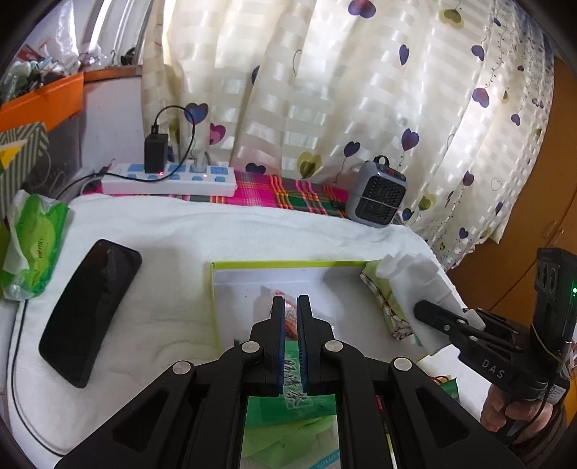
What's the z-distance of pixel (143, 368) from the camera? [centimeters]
Roughly 14.1 cm
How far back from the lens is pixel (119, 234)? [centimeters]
Roughly 22.7 cm
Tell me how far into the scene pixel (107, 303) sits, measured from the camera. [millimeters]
Roughly 155 mm
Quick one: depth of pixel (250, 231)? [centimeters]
Roughly 31.5 cm
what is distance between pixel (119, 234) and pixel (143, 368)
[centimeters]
Roughly 17.5 cm
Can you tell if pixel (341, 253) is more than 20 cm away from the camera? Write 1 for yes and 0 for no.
1
